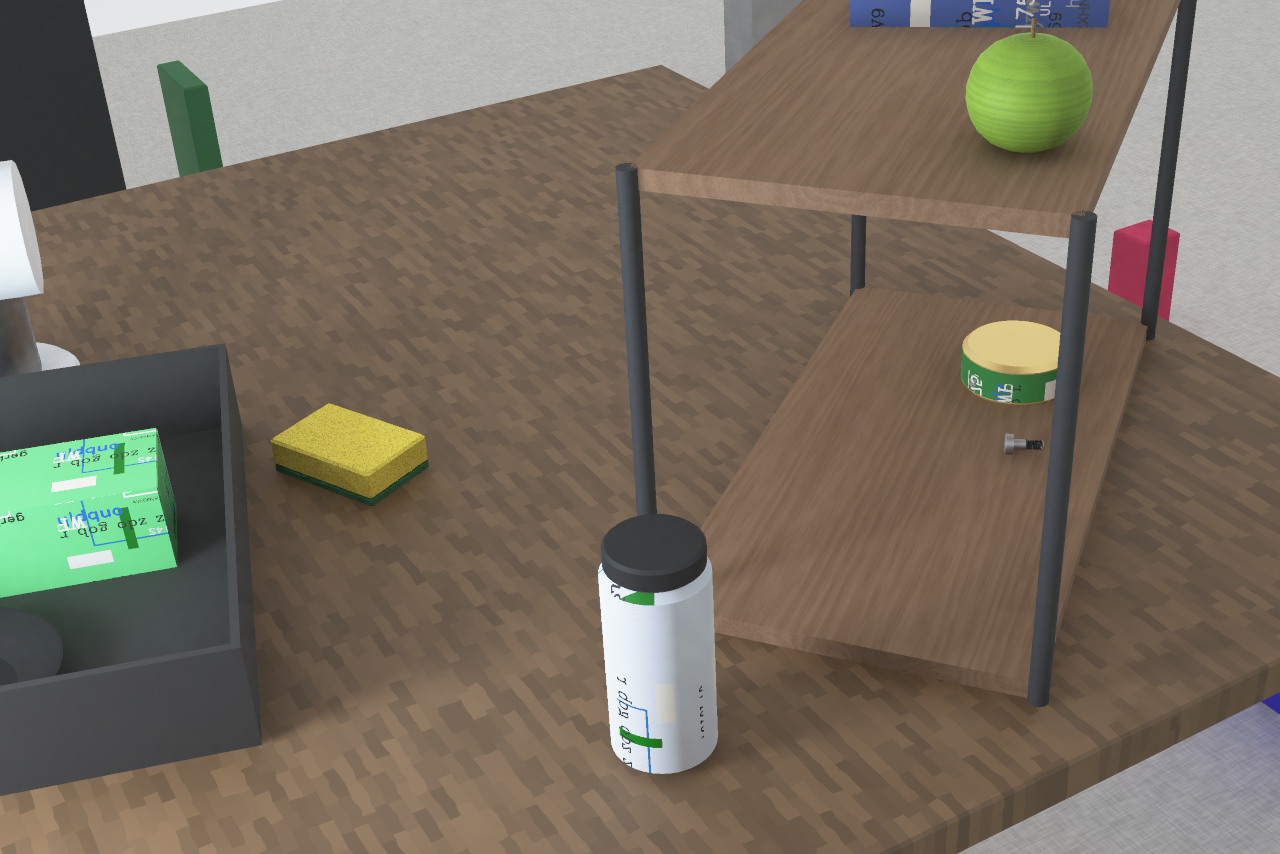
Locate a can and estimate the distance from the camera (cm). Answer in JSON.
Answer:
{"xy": [1011, 362], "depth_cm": 125.2}

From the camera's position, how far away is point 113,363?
49.95 inches

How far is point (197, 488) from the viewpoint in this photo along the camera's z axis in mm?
1241

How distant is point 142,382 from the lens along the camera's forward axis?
1.282 meters

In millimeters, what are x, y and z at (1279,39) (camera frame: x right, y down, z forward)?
(1803, -1093, 4603)

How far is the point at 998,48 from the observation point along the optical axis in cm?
88.0

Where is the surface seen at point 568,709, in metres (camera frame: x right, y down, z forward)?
(-0.044, 0.174, 1.004)

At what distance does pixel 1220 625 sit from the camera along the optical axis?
1.042 m

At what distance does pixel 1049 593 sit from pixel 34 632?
64.6 cm

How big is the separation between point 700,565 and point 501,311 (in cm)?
63.9

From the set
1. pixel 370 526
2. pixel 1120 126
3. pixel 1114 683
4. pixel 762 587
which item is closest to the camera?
pixel 1120 126

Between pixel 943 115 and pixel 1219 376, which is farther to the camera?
pixel 1219 376

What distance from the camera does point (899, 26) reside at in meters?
1.108

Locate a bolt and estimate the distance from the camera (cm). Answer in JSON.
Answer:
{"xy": [1020, 444], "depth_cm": 119.8}

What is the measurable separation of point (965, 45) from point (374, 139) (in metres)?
0.964

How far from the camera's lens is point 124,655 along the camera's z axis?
106.8 cm

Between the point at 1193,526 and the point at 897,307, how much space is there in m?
0.367

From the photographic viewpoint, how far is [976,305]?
4.638 ft

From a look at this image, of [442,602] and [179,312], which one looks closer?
[442,602]
